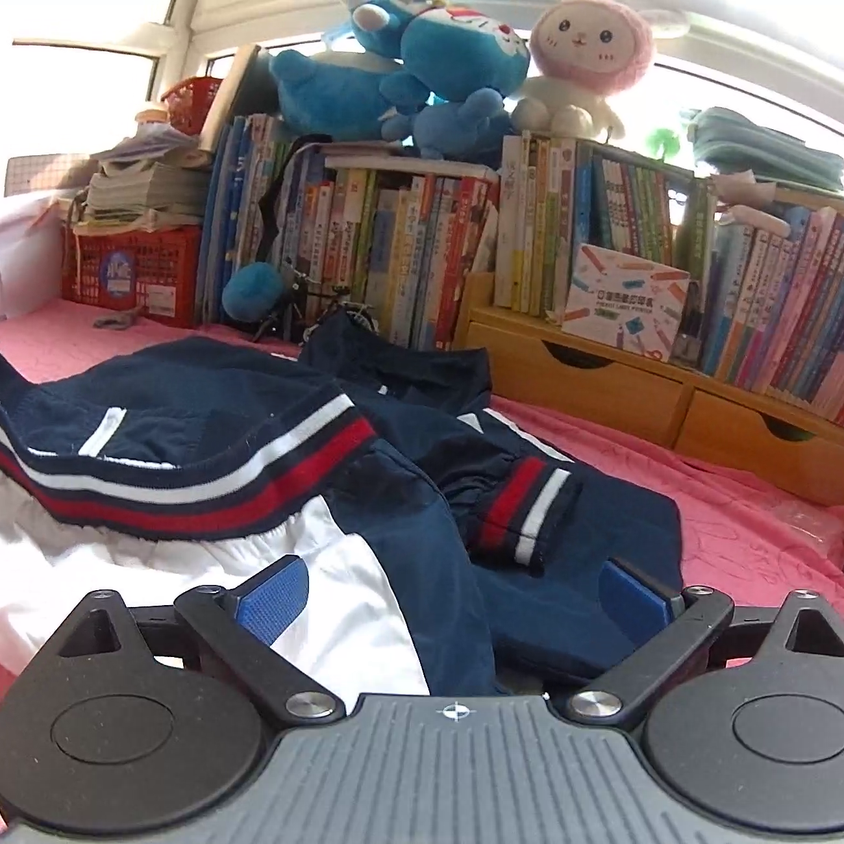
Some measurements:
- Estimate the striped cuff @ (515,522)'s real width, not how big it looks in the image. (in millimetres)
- 39 millimetres
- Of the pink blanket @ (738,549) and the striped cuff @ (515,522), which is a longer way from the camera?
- the pink blanket
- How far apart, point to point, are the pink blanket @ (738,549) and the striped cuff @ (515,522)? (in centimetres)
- 20.2 centimetres
